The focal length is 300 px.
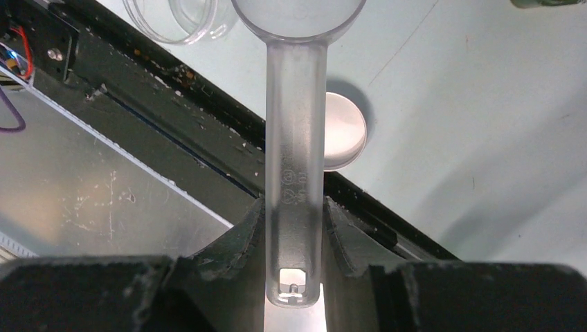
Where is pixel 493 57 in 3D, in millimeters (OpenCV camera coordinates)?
(170, -94, 255)

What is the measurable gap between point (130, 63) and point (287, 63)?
1.051ft

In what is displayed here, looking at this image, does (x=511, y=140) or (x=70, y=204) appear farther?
(x=70, y=204)

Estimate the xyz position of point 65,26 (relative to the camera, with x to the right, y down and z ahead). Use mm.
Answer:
(-262, -159, 334)

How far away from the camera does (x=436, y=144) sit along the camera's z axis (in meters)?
0.297

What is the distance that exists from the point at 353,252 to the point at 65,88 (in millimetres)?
442

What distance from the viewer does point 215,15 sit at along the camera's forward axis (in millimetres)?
298

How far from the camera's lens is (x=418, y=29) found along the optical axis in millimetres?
260

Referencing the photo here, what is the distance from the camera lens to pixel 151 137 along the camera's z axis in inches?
14.69

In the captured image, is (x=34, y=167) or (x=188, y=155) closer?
(x=188, y=155)

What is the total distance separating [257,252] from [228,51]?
269 mm

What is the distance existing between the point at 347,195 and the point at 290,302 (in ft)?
0.800

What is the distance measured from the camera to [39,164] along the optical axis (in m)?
0.449

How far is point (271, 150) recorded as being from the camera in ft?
0.351

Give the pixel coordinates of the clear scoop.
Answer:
(294, 138)

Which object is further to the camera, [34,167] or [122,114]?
[34,167]

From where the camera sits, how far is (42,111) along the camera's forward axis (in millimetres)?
403

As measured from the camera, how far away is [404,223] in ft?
1.175
